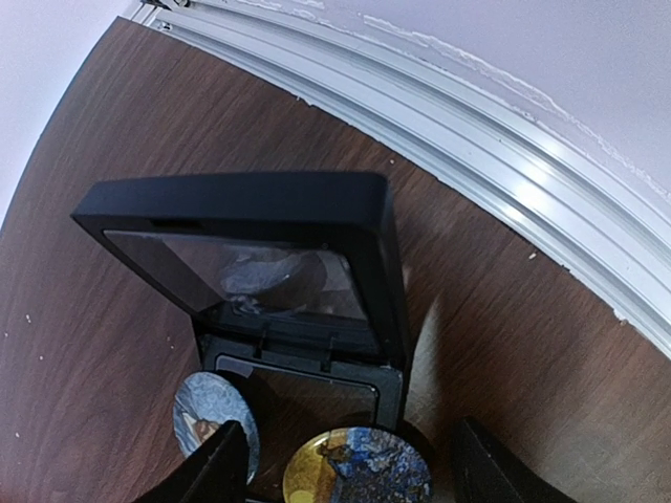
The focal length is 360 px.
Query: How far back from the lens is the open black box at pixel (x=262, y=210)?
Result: ~4.9 cm
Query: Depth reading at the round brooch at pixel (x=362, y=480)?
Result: ~8.6 cm
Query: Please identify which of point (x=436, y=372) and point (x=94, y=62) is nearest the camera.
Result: point (x=436, y=372)
